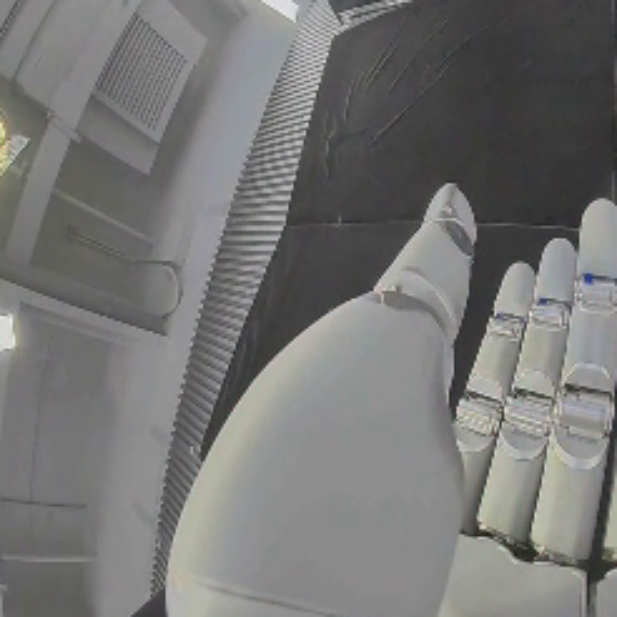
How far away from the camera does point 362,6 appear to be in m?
1.237

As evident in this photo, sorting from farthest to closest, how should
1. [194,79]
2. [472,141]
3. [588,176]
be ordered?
[194,79] > [472,141] > [588,176]

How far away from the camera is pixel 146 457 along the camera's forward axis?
1.495 meters

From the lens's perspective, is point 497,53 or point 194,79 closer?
point 497,53

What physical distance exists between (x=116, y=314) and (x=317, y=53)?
52.90 inches

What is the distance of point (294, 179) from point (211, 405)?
73.2 centimetres

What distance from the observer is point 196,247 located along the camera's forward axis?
63.68 inches

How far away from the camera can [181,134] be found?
1.793 m

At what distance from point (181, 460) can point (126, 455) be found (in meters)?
0.388

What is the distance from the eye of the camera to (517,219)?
2.055 ft

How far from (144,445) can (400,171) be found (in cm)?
145.8

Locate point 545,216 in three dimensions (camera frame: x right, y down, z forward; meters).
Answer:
(0.486, -0.167, 0.582)

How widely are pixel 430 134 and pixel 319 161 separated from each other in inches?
16.46

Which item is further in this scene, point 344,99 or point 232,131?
point 232,131

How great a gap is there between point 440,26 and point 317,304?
0.842 meters

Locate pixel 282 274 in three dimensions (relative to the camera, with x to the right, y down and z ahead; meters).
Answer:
(-0.088, -0.089, 1.135)

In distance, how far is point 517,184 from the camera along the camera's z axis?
64.2 cm

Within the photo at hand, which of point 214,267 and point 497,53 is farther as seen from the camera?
point 214,267

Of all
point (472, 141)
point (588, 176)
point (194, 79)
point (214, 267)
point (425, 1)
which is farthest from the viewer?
point (194, 79)

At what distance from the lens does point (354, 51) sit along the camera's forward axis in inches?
47.10

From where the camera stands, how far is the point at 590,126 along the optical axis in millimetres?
535

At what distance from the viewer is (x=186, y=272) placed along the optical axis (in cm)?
162.3

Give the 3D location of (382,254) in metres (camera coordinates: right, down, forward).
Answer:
(0.188, -0.113, 0.860)
